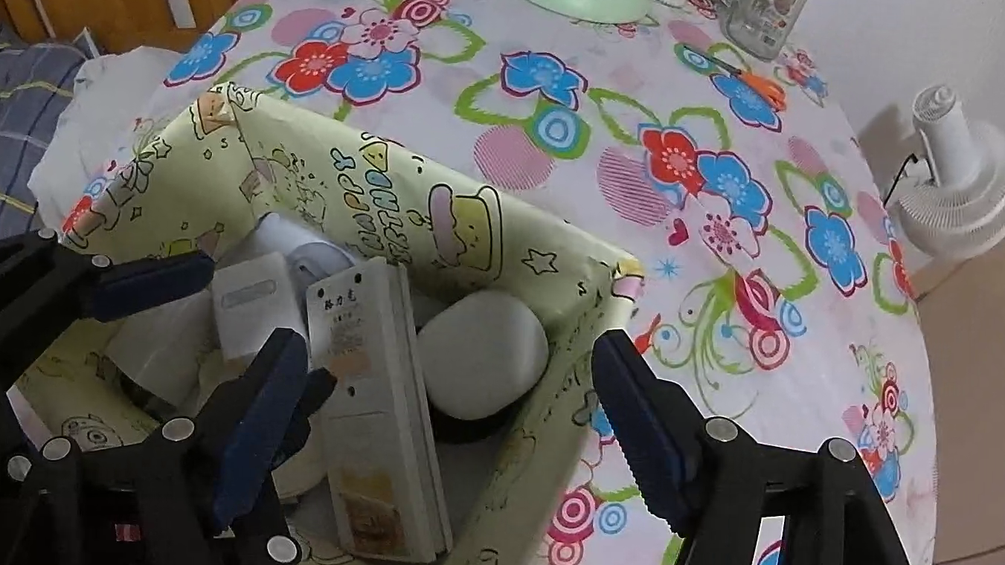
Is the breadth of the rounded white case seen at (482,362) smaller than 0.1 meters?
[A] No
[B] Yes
B
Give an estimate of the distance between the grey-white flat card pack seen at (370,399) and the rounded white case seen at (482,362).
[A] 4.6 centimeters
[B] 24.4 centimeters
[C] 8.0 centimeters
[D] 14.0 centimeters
A
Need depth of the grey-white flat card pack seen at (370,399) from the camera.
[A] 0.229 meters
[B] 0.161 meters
B
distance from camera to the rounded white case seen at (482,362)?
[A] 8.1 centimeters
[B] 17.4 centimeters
B
